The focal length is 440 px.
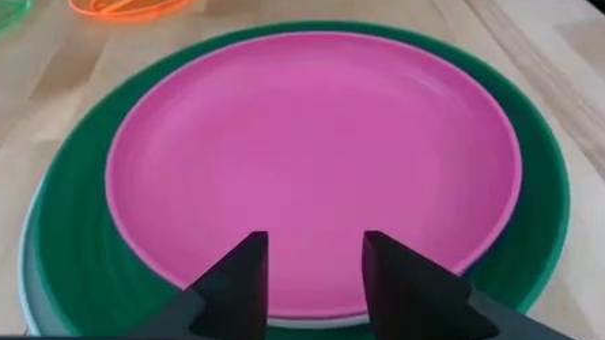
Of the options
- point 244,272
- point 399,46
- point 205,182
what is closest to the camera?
point 244,272

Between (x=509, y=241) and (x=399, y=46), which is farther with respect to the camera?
(x=399, y=46)

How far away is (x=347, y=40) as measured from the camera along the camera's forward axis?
10.64 inches

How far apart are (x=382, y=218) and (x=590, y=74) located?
201 mm

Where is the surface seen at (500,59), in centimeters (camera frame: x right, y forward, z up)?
(14.4, 32.9, 8.1)

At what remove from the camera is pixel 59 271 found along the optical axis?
0.183m

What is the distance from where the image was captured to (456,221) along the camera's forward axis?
0.659 ft

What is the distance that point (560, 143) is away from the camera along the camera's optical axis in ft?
0.872

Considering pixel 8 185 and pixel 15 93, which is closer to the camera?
pixel 8 185

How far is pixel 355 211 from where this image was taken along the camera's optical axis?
0.221m

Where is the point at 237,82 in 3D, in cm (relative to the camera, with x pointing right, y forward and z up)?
(-4.1, 27.1, 5.4)

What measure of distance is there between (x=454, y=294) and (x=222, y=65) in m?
0.226

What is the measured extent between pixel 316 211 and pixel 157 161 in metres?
0.090

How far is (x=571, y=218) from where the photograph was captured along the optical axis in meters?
0.229

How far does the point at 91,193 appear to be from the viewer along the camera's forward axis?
0.729ft

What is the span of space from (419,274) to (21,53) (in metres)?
0.460

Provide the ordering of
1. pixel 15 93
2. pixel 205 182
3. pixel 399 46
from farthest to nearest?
pixel 15 93, pixel 399 46, pixel 205 182

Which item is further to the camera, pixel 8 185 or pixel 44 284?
pixel 8 185

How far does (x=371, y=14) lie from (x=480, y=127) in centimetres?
21.2

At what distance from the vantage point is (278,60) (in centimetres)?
27.4

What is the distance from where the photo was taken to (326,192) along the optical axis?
0.756 feet

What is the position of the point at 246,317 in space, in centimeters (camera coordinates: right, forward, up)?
(-0.9, 7.1, -2.4)

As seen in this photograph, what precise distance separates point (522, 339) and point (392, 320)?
0.029 metres
